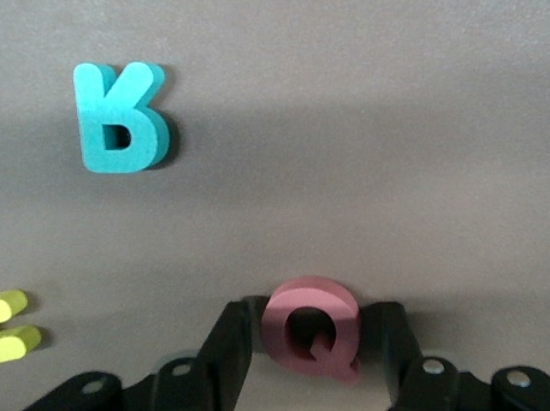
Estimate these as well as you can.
Set the gripper width for the blue foam letter @ (111, 103): how wide is it?
[1] 3.4 in
[2] 0.9 in
[3] 1.8 in
[4] 6.6 in
2
What's the camera depth reading for the blue foam letter @ (111, 103)?
[1] 10.5 in
[2] 5.5 in
2
